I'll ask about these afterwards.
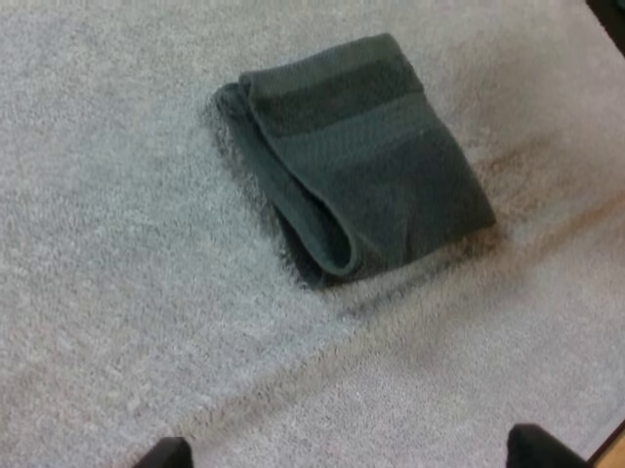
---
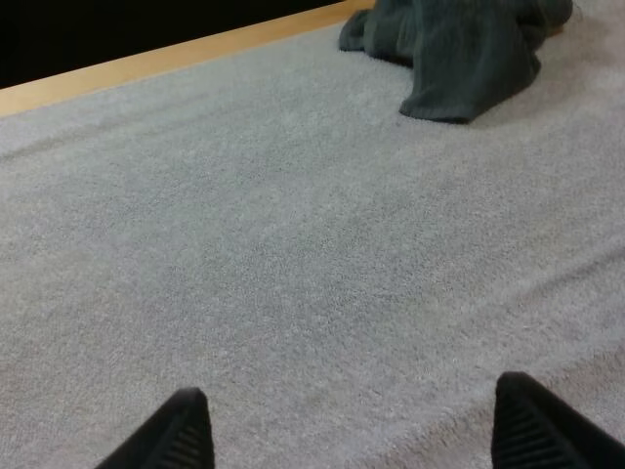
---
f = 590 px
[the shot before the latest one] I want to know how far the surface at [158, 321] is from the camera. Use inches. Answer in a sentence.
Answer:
In camera coordinates, the surface at [158, 321] has a depth of 10.8 inches.
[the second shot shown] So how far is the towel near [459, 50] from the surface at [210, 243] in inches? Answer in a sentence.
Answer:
Going straight from the towel near [459, 50] to the surface at [210, 243] covers 9.5 inches.
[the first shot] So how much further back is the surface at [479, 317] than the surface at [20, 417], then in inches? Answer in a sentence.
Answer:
Depth-wise, the surface at [479, 317] exceeds the surface at [20, 417] by 4.9 inches.
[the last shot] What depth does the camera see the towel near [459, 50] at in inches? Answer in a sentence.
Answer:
The towel near [459, 50] sits 17.7 inches from the camera.
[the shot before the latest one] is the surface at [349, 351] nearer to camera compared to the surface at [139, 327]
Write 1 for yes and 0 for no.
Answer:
0
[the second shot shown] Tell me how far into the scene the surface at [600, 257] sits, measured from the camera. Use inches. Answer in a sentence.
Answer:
The camera is separated from the surface at [600, 257] by 13.8 inches.
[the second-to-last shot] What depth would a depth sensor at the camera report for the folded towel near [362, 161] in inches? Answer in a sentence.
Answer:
The folded towel near [362, 161] appears at a camera distance of 13.7 inches.
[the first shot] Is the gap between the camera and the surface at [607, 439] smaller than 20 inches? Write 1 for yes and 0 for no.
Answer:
1
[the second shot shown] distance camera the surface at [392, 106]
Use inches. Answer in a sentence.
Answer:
The surface at [392, 106] sits 18.2 inches from the camera.
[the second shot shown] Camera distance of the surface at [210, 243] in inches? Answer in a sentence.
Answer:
The surface at [210, 243] is at a depth of 14.3 inches.
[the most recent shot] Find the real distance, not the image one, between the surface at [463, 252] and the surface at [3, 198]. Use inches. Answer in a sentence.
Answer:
The distance from the surface at [463, 252] to the surface at [3, 198] is 11.8 inches.
